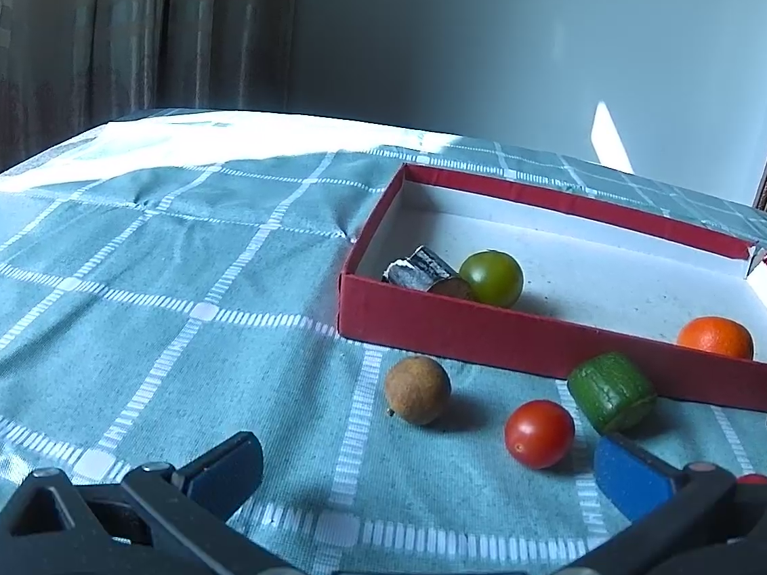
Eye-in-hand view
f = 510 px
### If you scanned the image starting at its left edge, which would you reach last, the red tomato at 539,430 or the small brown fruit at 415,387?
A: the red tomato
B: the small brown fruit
A

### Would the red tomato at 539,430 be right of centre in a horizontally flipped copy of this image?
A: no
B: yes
A

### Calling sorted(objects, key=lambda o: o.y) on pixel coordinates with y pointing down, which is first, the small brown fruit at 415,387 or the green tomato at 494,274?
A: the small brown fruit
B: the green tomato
B

